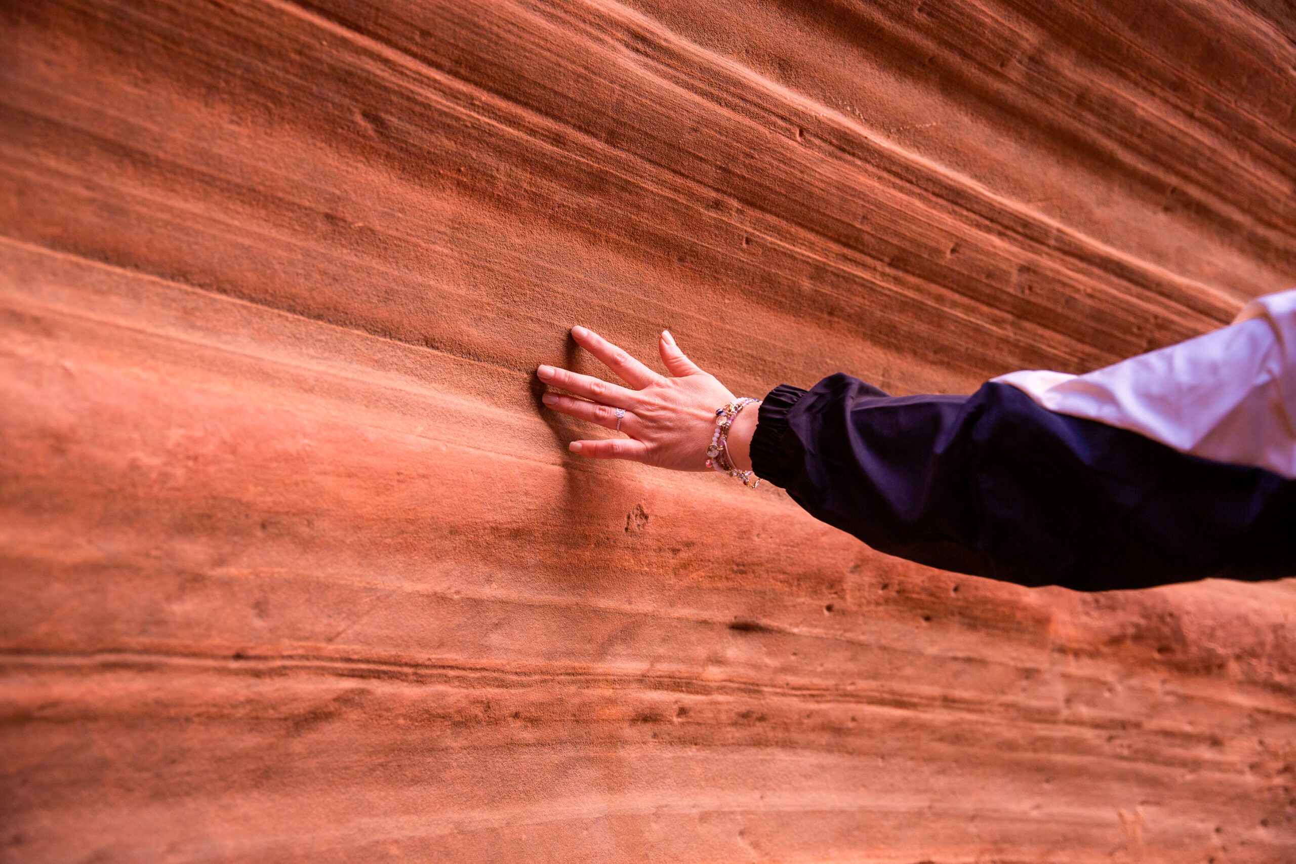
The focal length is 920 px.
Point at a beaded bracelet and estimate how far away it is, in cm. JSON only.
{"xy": [722, 442], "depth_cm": 78.2}
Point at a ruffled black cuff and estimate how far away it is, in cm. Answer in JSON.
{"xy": [773, 433], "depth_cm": 75.1}
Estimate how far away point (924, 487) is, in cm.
66.5
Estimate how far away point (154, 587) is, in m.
0.677
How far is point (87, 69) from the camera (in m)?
0.654
